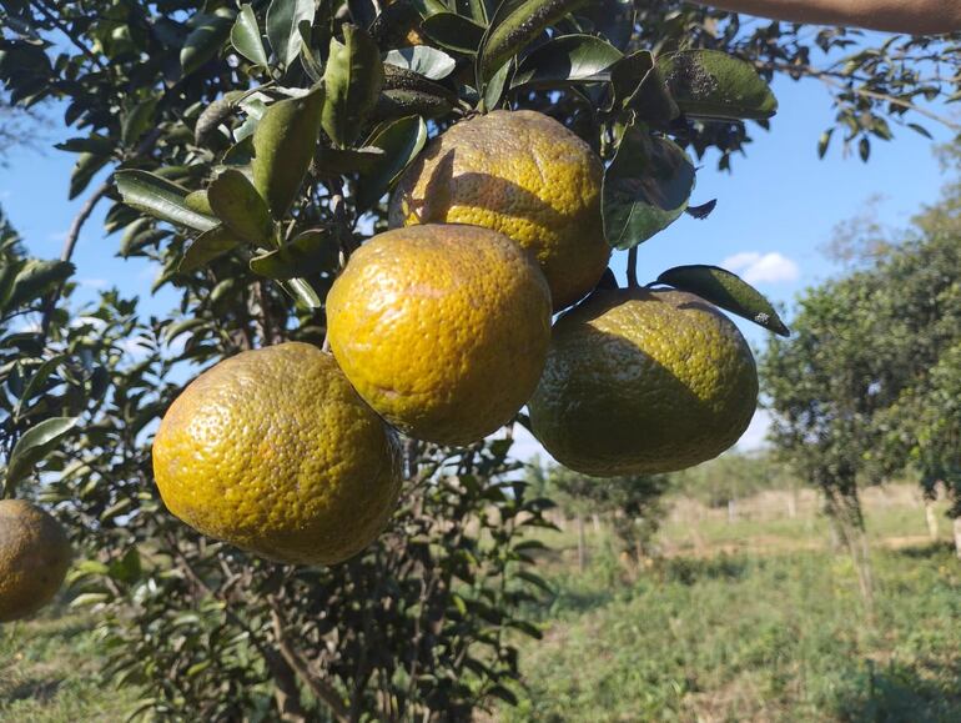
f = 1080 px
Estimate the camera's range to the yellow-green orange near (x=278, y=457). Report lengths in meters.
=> 0.327 meters
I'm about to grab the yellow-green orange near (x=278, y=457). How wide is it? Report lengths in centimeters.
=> 7.5 centimeters
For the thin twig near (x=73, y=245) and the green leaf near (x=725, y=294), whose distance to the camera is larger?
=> the thin twig
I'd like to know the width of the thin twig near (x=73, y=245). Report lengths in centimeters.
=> 0.6 centimeters
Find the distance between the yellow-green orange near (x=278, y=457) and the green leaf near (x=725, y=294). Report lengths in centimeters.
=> 15.9 centimeters
